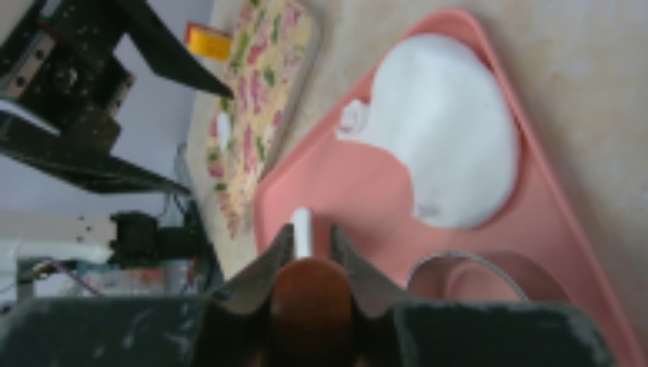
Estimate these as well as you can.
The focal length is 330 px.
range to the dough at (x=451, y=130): 181 mm
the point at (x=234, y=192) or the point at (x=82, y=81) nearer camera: the point at (x=82, y=81)
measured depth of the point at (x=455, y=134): 179 mm
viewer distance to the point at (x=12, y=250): 434 mm
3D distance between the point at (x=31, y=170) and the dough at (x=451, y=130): 875 mm
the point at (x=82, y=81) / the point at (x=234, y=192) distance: 258 mm
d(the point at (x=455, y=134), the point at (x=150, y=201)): 882 mm
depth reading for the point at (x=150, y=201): 877 mm
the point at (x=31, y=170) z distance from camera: 704 mm
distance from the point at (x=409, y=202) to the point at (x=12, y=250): 523 mm
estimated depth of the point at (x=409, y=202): 215 mm
